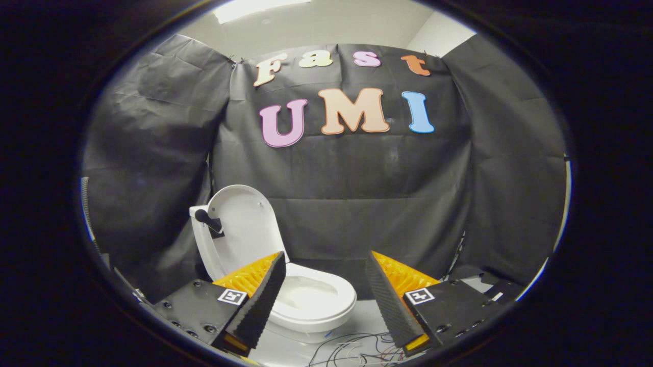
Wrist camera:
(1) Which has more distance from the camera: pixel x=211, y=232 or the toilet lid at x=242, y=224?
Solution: the toilet lid at x=242, y=224
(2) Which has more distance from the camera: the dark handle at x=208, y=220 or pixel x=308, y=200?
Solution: pixel x=308, y=200
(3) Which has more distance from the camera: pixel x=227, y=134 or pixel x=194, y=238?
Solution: pixel x=227, y=134
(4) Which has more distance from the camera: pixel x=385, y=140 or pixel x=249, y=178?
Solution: pixel x=249, y=178
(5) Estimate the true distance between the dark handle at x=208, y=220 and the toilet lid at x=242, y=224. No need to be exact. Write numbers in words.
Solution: seventeen centimetres
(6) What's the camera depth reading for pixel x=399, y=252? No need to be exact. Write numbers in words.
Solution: seventy-nine centimetres
